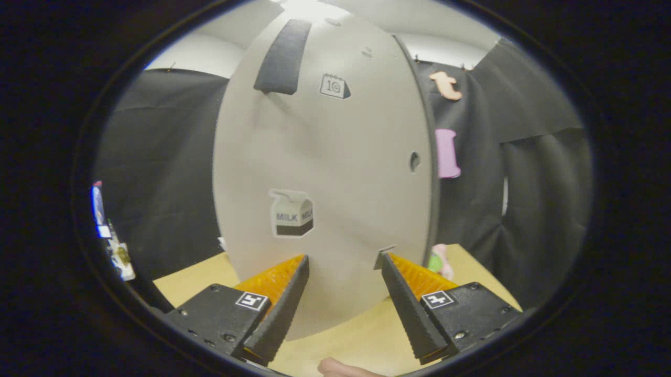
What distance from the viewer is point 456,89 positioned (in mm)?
682

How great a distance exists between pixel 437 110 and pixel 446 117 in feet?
0.240

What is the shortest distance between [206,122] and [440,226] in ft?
5.513

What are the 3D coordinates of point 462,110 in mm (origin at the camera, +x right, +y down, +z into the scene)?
(749, -563, 711)

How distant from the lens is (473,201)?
0.778 meters

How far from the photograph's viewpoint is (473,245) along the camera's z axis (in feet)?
2.571

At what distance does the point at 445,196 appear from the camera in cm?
85.6

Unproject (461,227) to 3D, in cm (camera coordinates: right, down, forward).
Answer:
(75.4, 26.5, 82.5)

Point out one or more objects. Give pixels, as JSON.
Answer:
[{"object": "light wooden tabletop", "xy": [362, 335]}, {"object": "pale wall", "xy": [199, 55]}]

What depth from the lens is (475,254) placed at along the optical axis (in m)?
0.773

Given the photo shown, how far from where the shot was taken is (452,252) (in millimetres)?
646

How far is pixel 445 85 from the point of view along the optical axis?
70.7 centimetres

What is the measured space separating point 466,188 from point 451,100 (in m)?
0.633

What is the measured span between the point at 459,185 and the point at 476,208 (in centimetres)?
21.1

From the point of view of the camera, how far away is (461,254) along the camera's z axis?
0.600m
